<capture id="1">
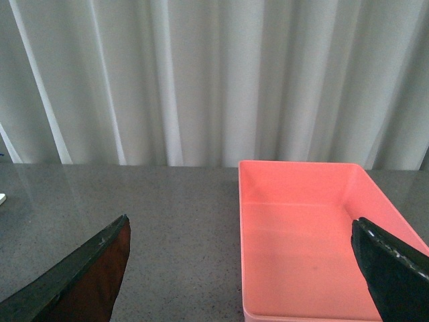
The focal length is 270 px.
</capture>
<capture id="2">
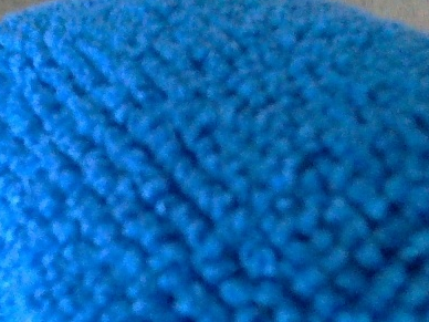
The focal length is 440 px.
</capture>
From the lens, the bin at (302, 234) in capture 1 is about 50 cm away.
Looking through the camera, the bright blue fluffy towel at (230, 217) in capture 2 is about 7 cm away.
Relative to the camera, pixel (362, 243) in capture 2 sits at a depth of 6 cm.
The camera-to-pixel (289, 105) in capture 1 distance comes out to 66 cm.
